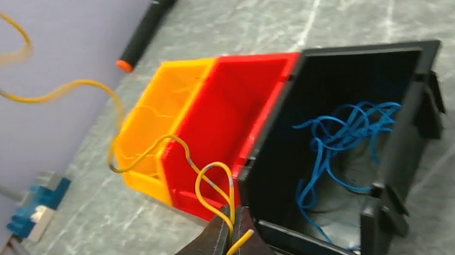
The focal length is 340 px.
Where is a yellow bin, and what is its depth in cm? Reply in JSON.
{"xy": [160, 109], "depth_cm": 45.9}
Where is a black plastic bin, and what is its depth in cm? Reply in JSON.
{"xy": [330, 78], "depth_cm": 31.8}
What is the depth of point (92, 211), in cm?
55.6
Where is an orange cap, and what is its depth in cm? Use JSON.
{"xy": [121, 63], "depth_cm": 72.7}
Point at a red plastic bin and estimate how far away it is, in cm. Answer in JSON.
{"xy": [224, 122], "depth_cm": 41.1}
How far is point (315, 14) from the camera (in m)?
0.463
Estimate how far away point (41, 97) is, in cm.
68.4
